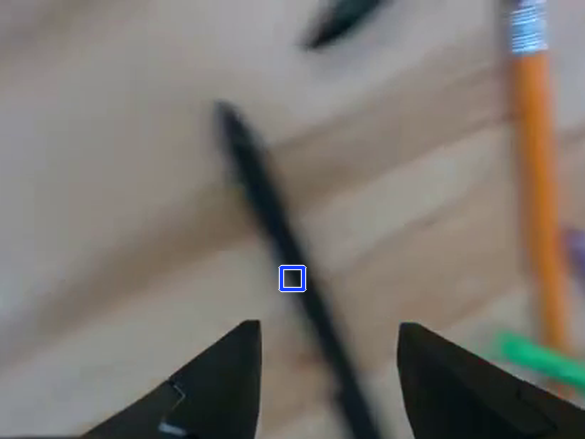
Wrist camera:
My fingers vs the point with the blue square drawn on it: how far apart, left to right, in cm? left by 0.9
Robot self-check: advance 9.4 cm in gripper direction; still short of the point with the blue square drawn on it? no
